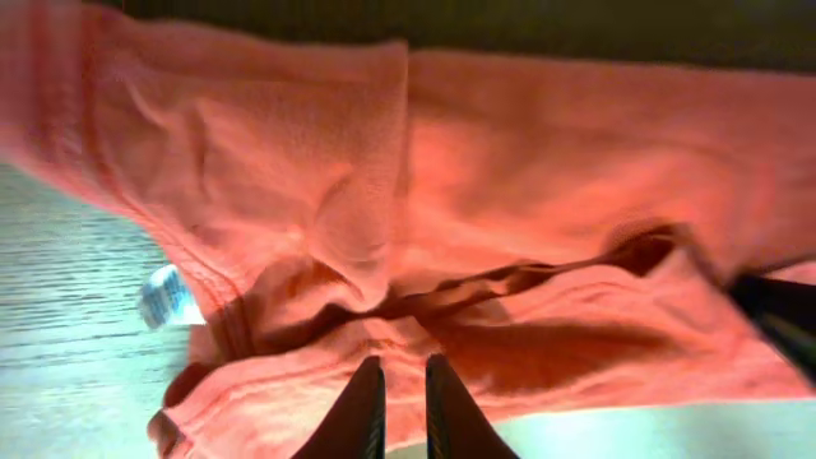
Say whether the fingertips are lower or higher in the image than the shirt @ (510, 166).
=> lower
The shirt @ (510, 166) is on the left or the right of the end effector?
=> right
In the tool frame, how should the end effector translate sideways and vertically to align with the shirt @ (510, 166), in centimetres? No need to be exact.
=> 2 cm to the right, 4 cm up
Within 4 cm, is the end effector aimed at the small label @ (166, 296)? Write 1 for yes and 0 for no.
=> 0
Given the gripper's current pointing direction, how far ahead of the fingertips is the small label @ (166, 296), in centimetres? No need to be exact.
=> 4 cm
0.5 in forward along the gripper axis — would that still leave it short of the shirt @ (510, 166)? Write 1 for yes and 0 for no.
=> 1
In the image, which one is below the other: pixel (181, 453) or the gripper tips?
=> pixel (181, 453)
